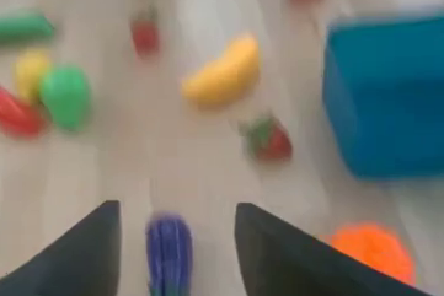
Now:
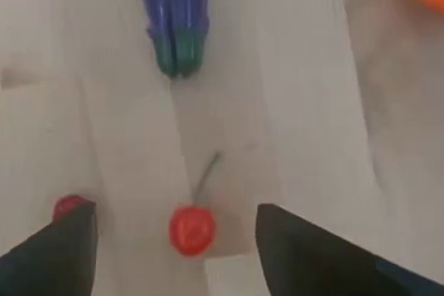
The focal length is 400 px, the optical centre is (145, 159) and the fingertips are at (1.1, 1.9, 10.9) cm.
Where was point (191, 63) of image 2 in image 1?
out of view
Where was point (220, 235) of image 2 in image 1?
out of view
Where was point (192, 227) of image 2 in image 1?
out of view
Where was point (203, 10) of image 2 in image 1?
[188, 276]
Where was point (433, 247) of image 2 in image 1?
out of view
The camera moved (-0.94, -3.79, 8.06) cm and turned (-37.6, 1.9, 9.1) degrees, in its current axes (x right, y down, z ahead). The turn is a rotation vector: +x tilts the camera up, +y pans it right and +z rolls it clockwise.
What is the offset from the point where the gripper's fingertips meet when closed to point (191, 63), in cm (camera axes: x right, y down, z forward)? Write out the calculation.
Match in image 1: out of view, so can't triangulate
Depth ≈ 18.9 cm
Right of the camera = (x - centre x) × depth / focal length = (191 - 145) × 18.9 / 400 = 2.2 cm
Down from the camera = (y - centre y) × depth / focal length = (63 - 159) × 18.9 / 400 = -4.5 cm
Offset = (right, down, depth) - fingertips = (2.2, -4.5, 18.9) - (1.1, 1.9, 10.9) = (1.1, -6.4, 8.0) cm
Between the fingers? no
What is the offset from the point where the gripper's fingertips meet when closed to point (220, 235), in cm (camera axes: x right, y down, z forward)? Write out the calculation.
Match in image 1: out of view, so can't triangulate
Depth ≈ 21.2 cm
Right of the camera = (x - centre x) × depth / focal length = (220 - 145) × 21.2 / 400 = 4.0 cm
Down from the camera = (y - centre y) × depth / focal length = (235 - 159) × 21.2 / 400 = 4.0 cm
Offset = (right, down, depth) - fingertips = (4.0, 4.0, 21.2) - (1.1, 1.9, 10.9) = (2.9, 2.1, 10.3) cm
Between the fingers? no
